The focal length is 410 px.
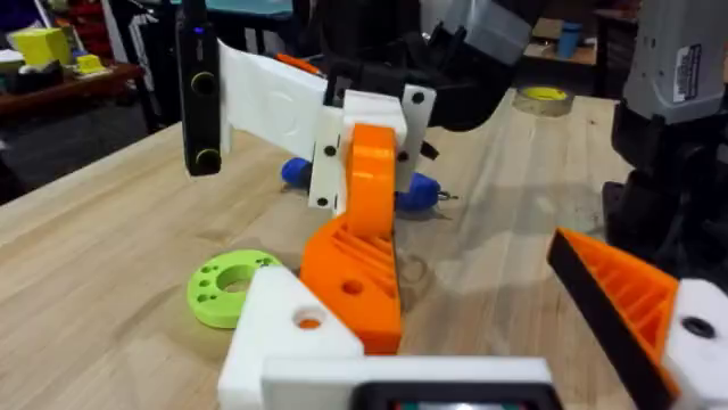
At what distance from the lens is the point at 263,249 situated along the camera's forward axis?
450mm

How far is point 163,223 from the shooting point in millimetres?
489

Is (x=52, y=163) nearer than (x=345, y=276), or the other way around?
(x=345, y=276)

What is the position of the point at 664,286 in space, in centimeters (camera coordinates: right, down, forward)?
(7.9, 2.0, 10.7)

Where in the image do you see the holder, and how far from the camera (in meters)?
(209, 296), 0.363 meters

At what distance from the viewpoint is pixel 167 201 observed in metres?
0.533

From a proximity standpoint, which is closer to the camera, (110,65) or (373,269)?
(373,269)

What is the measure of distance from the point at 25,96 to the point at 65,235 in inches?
40.85

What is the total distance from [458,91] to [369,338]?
0.733 feet

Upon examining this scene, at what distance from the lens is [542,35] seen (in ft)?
7.116

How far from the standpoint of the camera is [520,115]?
0.771 metres

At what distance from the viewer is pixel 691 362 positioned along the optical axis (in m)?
0.086

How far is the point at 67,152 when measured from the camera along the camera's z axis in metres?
2.592

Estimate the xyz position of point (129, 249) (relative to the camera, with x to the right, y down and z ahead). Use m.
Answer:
(-0.252, 0.044, 0.451)

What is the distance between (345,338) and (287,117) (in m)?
0.204

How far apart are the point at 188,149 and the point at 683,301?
323 mm

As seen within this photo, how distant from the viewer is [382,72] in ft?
0.804

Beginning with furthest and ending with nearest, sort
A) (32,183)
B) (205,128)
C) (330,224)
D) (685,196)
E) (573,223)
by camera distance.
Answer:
(32,183), (573,223), (685,196), (205,128), (330,224)

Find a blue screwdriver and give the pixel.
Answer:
(415,189)
